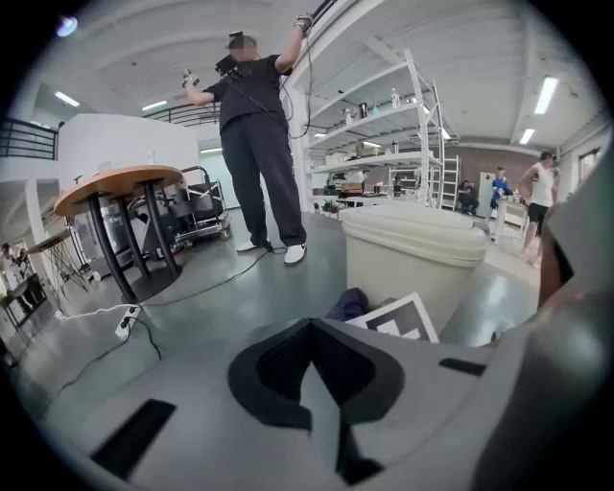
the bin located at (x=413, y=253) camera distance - 18.6 cm
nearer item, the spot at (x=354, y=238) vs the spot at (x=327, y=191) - The spot at (x=354, y=238)
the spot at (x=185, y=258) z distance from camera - 116.3 cm
